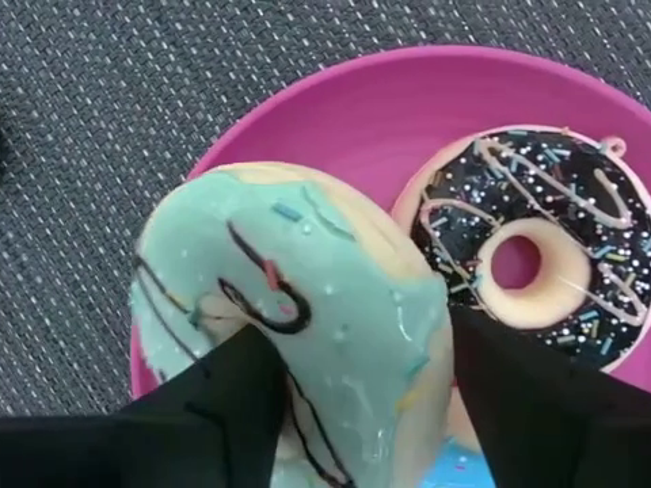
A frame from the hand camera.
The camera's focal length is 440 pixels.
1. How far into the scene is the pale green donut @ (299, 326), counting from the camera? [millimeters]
82 mm
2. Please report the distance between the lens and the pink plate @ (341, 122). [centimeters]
14.4 cm
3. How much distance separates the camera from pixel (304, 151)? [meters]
0.147 m
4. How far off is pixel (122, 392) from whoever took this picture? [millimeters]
174 mm
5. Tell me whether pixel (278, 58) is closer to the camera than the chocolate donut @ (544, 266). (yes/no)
No
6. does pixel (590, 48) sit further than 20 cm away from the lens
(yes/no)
No
